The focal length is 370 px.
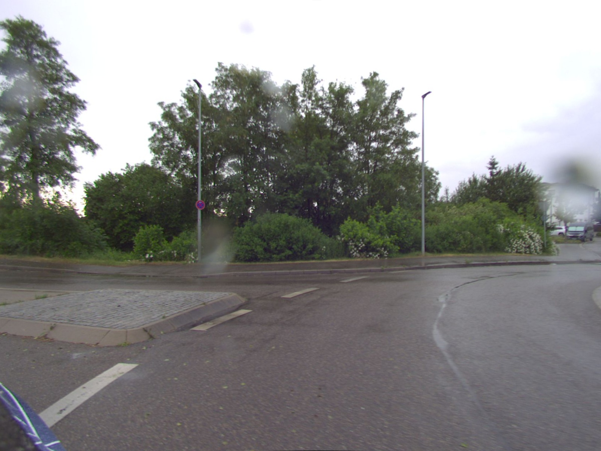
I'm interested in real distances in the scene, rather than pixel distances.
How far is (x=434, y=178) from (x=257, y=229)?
92.1ft

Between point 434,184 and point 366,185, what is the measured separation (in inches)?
838

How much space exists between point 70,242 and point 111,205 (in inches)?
167

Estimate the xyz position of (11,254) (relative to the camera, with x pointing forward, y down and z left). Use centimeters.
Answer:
(1924, 138, 1421)

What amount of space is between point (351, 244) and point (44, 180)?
15981mm

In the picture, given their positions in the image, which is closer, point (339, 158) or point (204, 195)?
point (204, 195)

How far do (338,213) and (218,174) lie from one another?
8.79 meters

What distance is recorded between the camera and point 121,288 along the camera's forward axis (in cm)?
996

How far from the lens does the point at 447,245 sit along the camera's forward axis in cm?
2018

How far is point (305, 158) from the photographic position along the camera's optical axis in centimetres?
2355

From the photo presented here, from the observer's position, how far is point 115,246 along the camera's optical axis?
920 inches

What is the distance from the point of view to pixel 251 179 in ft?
64.9

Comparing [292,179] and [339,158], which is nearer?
[292,179]

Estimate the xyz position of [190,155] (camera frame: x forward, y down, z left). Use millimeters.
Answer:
(22434, -3985, 6479)

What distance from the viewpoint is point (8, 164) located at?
751 inches

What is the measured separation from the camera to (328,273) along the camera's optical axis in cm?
1314

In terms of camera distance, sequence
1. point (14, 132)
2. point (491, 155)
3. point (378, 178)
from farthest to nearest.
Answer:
point (491, 155) > point (378, 178) > point (14, 132)

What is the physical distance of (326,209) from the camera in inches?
842

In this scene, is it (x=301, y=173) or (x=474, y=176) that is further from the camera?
(x=474, y=176)

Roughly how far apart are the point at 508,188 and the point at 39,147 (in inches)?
1421

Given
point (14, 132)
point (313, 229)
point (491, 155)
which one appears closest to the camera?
point (313, 229)

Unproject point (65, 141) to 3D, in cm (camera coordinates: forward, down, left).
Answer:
(2047, -430, 1237)

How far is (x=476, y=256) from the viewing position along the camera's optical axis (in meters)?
18.2
